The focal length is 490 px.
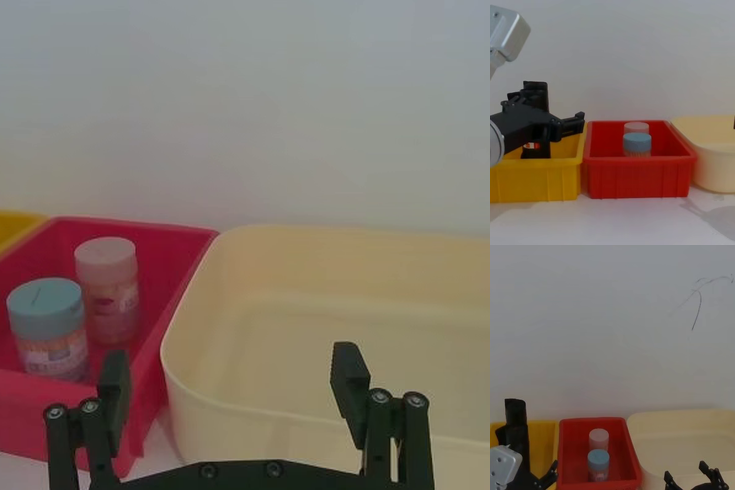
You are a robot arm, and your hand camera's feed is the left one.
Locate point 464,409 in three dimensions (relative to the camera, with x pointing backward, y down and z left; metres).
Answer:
(-0.357, 0.119, -0.158)

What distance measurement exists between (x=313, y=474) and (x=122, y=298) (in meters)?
0.290

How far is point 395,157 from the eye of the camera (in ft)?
1.551

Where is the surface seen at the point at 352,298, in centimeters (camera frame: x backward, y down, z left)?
(-46.5, 5.1, -10.1)

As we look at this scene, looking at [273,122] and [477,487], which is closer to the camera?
[477,487]

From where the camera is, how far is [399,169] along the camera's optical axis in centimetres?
47.7

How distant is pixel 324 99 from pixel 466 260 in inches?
7.65

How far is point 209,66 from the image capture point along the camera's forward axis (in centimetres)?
46.4

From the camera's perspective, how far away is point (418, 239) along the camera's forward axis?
44.1cm

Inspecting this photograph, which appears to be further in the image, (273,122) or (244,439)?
(273,122)

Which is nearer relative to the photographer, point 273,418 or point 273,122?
point 273,418

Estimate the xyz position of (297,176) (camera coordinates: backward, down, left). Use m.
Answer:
(-0.497, -0.069, -0.052)

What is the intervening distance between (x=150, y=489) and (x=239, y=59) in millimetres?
419

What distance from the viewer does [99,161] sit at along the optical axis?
52.3cm

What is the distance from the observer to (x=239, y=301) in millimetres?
456

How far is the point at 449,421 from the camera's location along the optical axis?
0.346 metres

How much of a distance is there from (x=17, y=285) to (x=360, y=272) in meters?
0.309

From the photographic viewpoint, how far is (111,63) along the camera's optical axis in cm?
47.6

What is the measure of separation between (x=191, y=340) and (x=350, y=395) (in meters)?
0.208

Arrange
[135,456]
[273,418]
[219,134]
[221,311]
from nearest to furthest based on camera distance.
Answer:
[273,418] → [135,456] → [221,311] → [219,134]

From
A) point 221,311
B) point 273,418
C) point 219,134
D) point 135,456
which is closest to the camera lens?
point 273,418

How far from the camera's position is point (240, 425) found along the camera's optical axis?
0.780ft

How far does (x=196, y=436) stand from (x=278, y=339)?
6.71 inches
